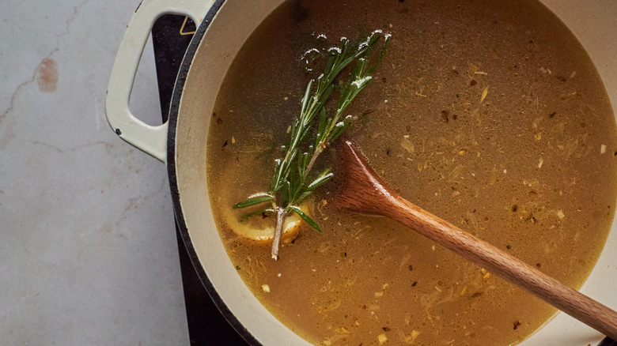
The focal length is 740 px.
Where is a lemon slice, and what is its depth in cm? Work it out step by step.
Location: (266, 226)
Opposite edges: (229, 227), (300, 225)
Apparent size = √((300 - 229)² + (227 - 225)²) = 71 px
Physical size ≈ 4.5 cm
Depth = focal length × physical size / apparent size = 740 × 4.5 / 71 = 46.9 cm
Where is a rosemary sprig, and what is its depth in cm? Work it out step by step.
Location: (327, 131)
Opposite edges: (273, 257), (377, 30)
Apparent size = √((377 - 273)² + (257 - 30)²) = 250 px
Physical size ≈ 15.3 cm
Depth = focal length × physical size / apparent size = 740 × 15.3 / 250 = 45.3 cm
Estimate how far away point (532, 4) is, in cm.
46.7
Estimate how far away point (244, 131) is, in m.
0.462
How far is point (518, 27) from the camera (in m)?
0.464
